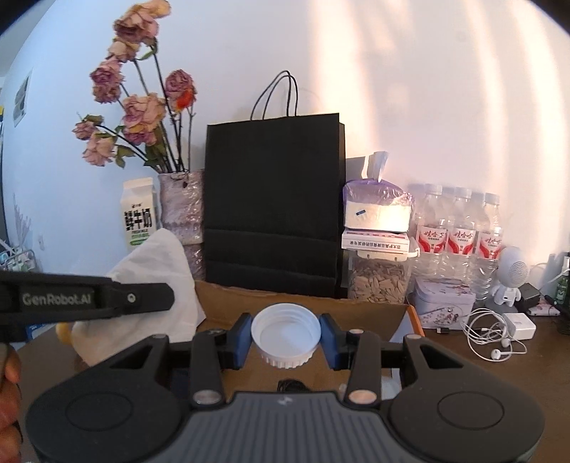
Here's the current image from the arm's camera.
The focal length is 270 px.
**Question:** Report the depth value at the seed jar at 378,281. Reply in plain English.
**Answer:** The seed jar at 378,281 has a depth from the camera of 40.7 centimetres.

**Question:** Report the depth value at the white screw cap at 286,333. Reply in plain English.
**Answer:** The white screw cap at 286,333 has a depth from the camera of 13.0 centimetres.

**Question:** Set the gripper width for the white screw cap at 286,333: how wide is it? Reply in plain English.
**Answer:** The physical width of the white screw cap at 286,333 comes out to 3.3 centimetres.

